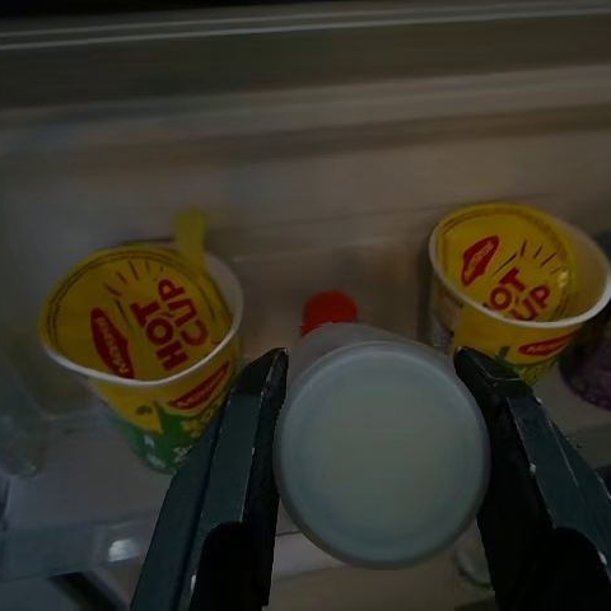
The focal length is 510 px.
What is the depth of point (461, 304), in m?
0.244
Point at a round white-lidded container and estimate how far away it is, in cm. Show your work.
Location: (381, 458)
Opposite edges: (355, 563), (410, 342)
Size in pixels = √((410 - 355)² + (563 - 342)²) = 228 px
True size ≈ 3.8 cm
Depth = focal length × true size / size in pixels = 510 × 3.8 / 228 = 8.5 cm
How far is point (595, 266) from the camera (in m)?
0.259
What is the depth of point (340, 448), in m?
0.086
